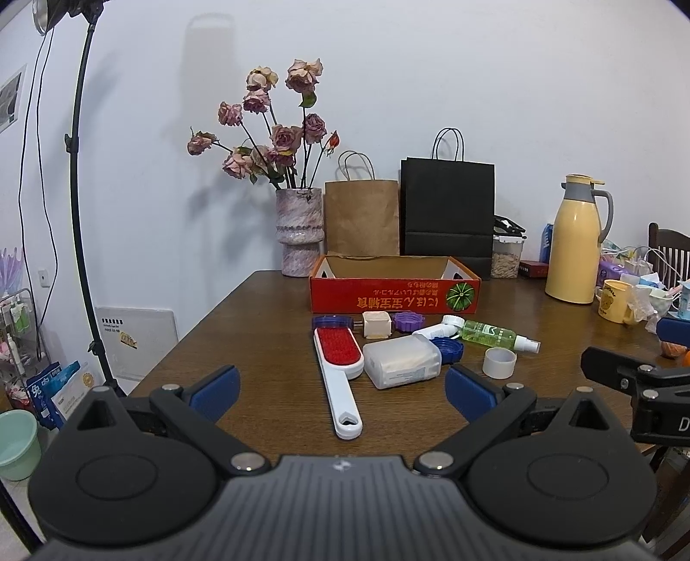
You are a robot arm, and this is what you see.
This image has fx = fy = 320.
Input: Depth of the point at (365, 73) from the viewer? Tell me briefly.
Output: 807 mm from the camera.
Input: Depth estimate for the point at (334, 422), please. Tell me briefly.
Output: 304 mm or so.
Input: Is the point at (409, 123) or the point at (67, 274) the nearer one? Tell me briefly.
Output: Closer: the point at (409, 123)
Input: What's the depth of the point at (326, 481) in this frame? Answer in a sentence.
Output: It's 53 mm away.
